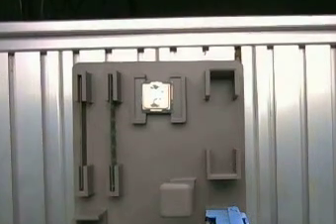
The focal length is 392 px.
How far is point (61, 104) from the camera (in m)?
0.475
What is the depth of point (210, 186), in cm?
47.4
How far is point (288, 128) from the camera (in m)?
0.481
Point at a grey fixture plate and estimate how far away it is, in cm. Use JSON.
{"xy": [160, 152], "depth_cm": 47.1}
